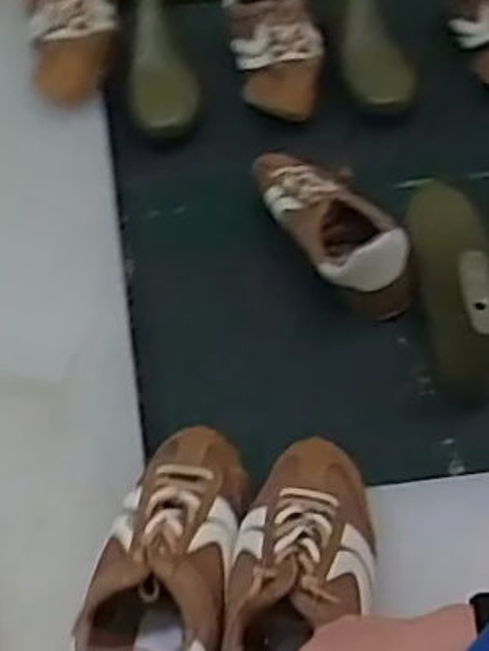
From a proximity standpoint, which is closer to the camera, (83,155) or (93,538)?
(93,538)

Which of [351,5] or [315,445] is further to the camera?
[351,5]

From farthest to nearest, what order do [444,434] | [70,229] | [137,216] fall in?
[70,229], [137,216], [444,434]

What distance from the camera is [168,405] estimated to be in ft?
2.874

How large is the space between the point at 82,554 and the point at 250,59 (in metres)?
0.734

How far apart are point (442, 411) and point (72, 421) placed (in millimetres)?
335

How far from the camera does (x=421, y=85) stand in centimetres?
123.3

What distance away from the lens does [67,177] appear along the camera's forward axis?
126.6cm

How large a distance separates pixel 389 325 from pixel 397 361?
1.99 inches

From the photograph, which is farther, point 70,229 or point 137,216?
point 70,229

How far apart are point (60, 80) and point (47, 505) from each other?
578 millimetres

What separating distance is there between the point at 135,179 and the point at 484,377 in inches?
18.16

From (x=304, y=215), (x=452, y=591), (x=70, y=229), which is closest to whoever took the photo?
(x=452, y=591)

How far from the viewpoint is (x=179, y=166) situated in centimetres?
113.6

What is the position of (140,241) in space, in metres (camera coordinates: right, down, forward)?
(-0.112, -0.089, 1.040)

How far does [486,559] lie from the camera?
2.399 feet

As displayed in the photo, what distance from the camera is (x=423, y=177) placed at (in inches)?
44.35

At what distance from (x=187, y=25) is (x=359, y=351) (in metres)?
0.586

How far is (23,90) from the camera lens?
44.88 inches

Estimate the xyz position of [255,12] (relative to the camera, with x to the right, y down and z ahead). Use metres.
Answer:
(0.014, -0.399, 1.294)

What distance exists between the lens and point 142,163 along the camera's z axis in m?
1.136

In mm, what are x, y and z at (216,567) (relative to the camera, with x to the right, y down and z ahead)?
(-18, 162, 626)

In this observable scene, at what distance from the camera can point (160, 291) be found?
0.993m
